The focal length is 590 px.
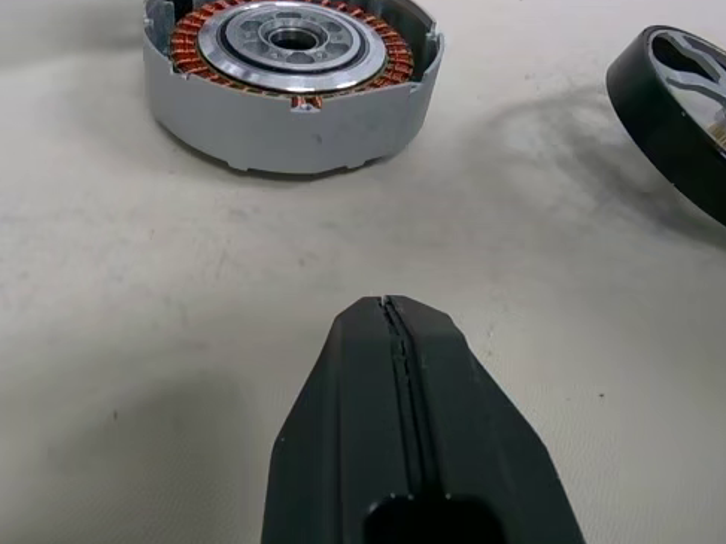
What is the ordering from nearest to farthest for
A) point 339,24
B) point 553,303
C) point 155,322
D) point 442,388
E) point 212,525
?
1. point 442,388
2. point 212,525
3. point 155,322
4. point 553,303
5. point 339,24

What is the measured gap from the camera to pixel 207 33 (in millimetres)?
181

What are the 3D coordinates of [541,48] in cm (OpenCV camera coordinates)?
(7.7, -9.7, 25.6)

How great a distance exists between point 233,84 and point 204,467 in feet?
0.347

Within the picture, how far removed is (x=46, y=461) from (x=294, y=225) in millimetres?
83

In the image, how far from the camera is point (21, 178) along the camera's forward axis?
0.522ft

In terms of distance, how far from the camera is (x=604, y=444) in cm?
12.8

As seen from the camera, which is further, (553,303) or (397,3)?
(397,3)

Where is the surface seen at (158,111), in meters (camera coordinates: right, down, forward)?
(-0.062, -0.049, 0.174)

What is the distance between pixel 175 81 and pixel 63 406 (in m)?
0.091

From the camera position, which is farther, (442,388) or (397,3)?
(397,3)

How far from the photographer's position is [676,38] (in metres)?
0.197

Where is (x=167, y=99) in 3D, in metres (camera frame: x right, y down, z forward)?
(-0.056, -0.050, 0.165)

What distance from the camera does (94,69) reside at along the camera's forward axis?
20.2 cm

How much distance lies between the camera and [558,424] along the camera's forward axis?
0.425 ft

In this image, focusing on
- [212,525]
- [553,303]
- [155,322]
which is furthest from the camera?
[553,303]

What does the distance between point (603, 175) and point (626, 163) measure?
14 mm

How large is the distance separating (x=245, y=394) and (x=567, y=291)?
0.292ft

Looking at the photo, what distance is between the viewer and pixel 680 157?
0.164 m

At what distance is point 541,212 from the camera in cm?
18.1

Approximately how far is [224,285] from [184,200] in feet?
0.113

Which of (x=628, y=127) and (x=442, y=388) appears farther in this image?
(x=628, y=127)

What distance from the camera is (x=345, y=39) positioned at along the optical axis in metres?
0.189
